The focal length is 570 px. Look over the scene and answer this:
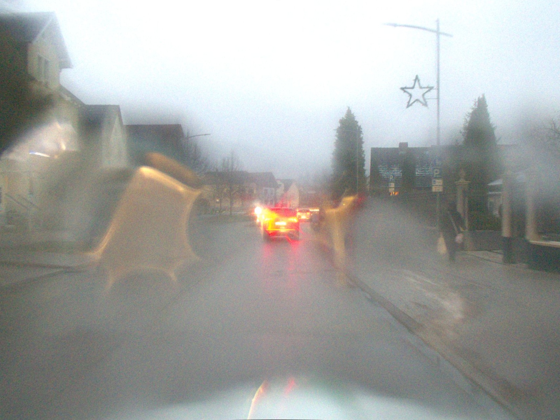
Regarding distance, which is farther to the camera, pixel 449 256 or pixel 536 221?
pixel 449 256

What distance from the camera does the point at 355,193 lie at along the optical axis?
56.0 meters

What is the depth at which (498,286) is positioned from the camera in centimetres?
1069

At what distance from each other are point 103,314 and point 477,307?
5.56 metres

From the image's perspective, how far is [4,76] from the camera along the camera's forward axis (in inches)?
790

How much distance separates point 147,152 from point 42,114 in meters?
44.9

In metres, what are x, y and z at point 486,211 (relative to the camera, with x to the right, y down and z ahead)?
(7.86, 0.04, 21.62)

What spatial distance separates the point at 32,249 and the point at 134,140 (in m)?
46.1

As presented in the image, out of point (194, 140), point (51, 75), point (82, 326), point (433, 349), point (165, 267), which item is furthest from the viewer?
point (194, 140)

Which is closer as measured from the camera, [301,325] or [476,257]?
[301,325]

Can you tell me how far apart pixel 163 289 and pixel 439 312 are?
5.30 m

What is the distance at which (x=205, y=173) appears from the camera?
4929cm

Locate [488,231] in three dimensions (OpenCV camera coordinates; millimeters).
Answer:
(7305, 717, 19884)

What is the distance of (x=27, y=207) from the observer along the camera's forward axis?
3094cm

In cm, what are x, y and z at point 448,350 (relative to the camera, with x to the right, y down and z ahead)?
(188, 149, 634)

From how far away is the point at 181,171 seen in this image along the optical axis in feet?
160

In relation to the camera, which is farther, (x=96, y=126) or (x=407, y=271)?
(x=96, y=126)

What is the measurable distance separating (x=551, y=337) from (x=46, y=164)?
114ft

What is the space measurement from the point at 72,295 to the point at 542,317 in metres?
7.79

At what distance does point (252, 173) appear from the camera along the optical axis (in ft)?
158

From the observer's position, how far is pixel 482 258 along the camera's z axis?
16.6m

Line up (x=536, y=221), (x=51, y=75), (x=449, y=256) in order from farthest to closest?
1. (x=51, y=75)
2. (x=449, y=256)
3. (x=536, y=221)

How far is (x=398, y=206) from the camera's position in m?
31.8
